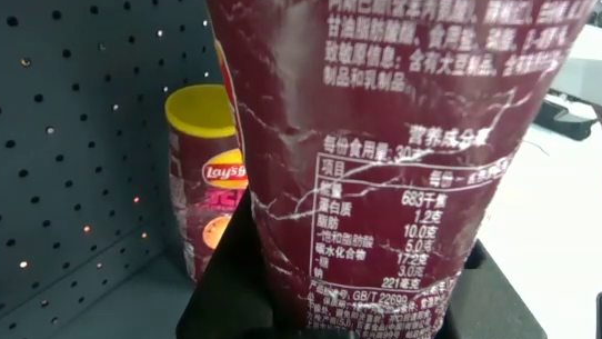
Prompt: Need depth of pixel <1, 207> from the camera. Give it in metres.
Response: 0.267

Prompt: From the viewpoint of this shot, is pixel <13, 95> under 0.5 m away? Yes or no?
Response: yes

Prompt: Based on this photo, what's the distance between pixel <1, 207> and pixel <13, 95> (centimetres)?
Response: 8.2

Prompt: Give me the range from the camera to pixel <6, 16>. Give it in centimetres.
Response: 23.0

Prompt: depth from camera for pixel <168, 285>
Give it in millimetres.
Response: 393

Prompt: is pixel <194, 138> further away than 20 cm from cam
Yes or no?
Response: yes

